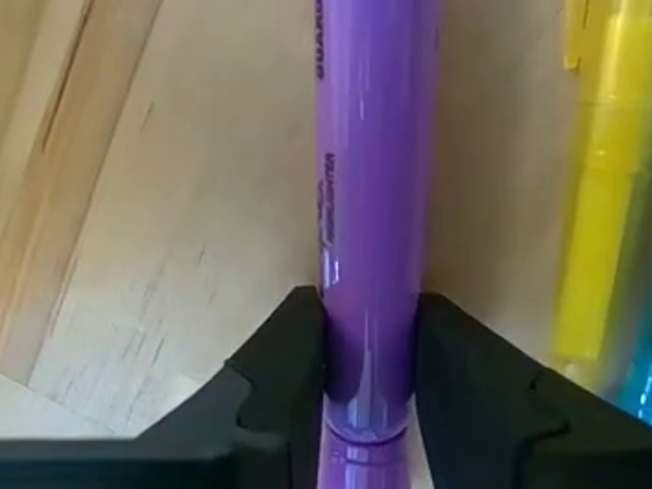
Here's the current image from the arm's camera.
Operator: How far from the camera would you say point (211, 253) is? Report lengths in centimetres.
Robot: Roughly 11.6 cm from the viewpoint.
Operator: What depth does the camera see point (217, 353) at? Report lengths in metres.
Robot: 0.124 m, roughly.
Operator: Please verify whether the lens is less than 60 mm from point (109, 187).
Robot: no
